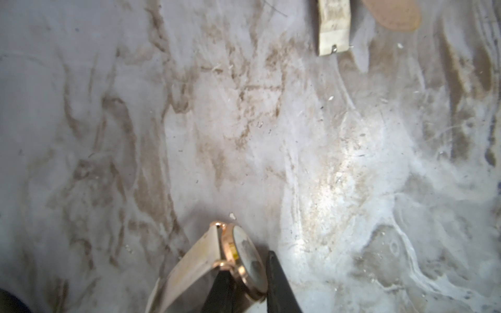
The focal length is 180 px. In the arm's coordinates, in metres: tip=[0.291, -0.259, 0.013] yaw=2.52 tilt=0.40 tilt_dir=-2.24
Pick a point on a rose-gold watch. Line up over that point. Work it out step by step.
Rose-gold watch: at (244, 260)
Going straight down, the gripper lands at: (247, 262)
Offset right in the picture ≈ -0.002 m
Offset up in the picture ≈ 0.013 m
Picture right, in the arm's axes = (cos(yaw), sin(yaw)) = (cos(2.52), sin(2.52)) = (-0.813, 0.582)
Picture up, in the arm's axes = (-sin(yaw), cos(yaw)) = (-0.582, -0.813)
Move = offset right · picture right + offset up · picture up = -0.002 · (-0.813, 0.582) + 0.013 · (-0.582, -0.813) = (-0.006, -0.012) m
Goal = tip + move = (0.291, -0.259) + (-0.006, -0.012) = (0.285, -0.271) m
Length of the move = √((-0.006)² + (-0.012)²) = 0.013 m
Already lined up (within 0.02 m)? 0.013 < 0.02, so yes
